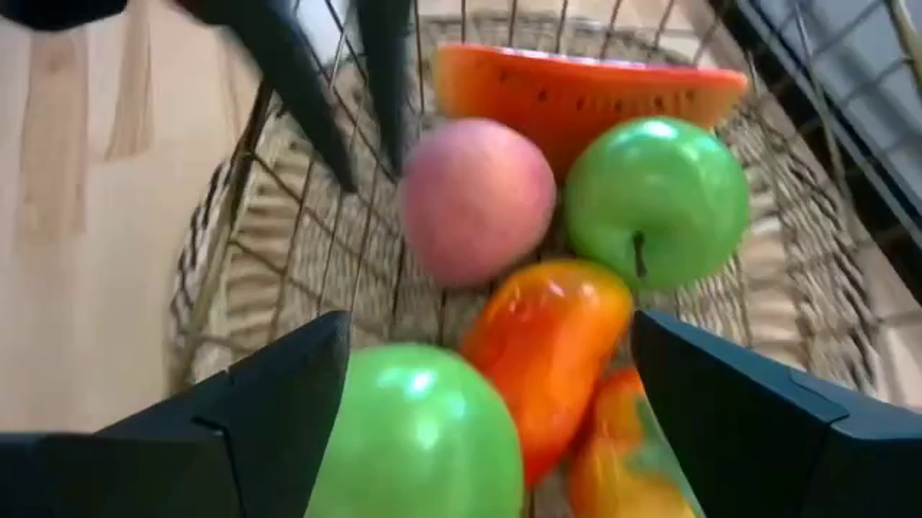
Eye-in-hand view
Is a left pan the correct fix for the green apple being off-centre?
No.
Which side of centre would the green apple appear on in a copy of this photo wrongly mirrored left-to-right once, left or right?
Left.
